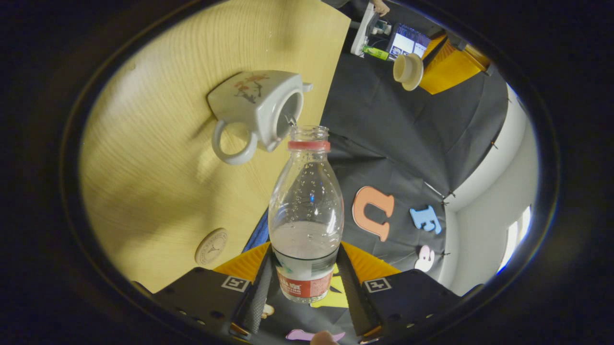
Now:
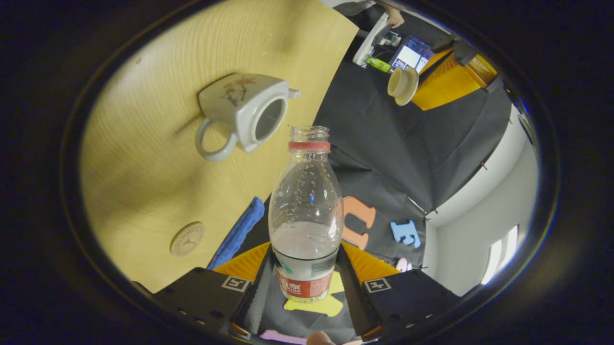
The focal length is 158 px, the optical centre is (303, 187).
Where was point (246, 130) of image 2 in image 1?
[268, 128]
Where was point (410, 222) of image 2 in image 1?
[429, 207]
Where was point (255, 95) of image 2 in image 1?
[273, 89]
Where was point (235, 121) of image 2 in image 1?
[255, 119]
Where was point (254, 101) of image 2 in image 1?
[273, 96]
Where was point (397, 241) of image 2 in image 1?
[418, 228]
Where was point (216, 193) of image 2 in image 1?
[236, 196]
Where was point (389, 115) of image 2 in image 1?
[395, 101]
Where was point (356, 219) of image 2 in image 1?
[375, 208]
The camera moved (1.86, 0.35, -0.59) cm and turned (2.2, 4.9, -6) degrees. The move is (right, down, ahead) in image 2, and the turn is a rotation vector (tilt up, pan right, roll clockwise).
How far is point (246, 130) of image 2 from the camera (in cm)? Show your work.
Match in image 1: (268, 128)
Lens distortion: too large to triangulate
Depth by eye ≈ 14.9 cm
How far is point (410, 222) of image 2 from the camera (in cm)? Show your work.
Match in image 1: (429, 207)
Lens distortion: too large to triangulate
Depth by eye ≈ 78.6 cm
